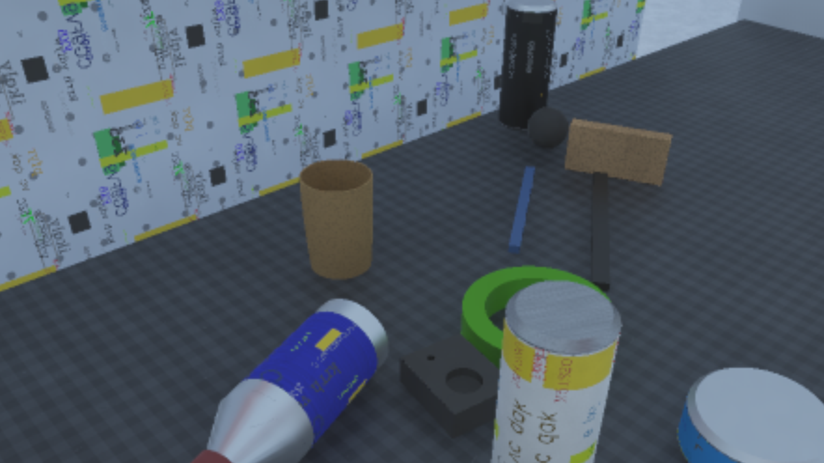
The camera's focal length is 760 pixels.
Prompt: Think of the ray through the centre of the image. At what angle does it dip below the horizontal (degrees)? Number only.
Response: 31

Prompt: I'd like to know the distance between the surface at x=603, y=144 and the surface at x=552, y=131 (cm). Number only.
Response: 6.1

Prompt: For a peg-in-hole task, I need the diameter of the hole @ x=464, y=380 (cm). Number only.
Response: 2.4

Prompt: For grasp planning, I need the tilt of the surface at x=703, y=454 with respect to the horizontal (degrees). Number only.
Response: 90

